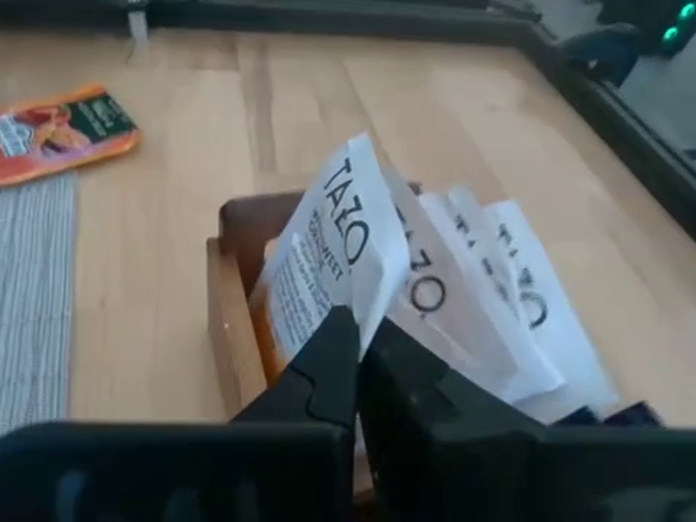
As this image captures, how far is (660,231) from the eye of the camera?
11.04 inches

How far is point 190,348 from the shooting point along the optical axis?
17.5cm

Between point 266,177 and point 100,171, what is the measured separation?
0.277 ft

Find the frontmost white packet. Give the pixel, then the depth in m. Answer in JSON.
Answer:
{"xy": [340, 247], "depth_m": 0.114}

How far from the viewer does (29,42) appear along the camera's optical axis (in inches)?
11.54

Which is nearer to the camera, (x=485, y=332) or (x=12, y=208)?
(x=485, y=332)

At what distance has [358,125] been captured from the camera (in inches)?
11.68

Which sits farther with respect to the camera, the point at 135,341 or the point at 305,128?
the point at 305,128

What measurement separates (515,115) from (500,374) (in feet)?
0.893

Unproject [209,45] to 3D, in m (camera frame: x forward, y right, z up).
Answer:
(0.333, -0.101, 0.157)

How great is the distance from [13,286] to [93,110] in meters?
0.123

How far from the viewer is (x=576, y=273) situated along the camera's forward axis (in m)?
0.245

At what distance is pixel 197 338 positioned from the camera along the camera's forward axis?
0.178m

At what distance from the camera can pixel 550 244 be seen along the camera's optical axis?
25.5cm

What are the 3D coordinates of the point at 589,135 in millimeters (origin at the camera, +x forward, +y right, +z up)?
(339, 165, 86)

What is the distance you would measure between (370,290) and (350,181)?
0.032 meters

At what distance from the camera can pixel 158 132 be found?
0.256m

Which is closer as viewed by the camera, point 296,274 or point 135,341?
point 296,274
